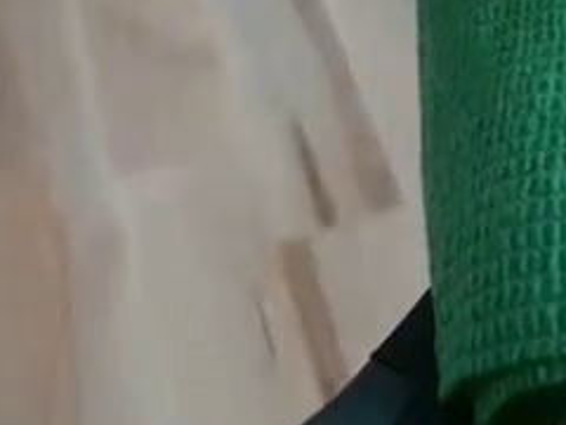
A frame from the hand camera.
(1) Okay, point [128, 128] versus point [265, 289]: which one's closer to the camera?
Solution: point [265, 289]
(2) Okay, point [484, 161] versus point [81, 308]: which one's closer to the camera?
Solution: point [484, 161]
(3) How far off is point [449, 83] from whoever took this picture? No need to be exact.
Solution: 8 centimetres
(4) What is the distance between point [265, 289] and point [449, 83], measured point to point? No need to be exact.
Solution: 16 centimetres
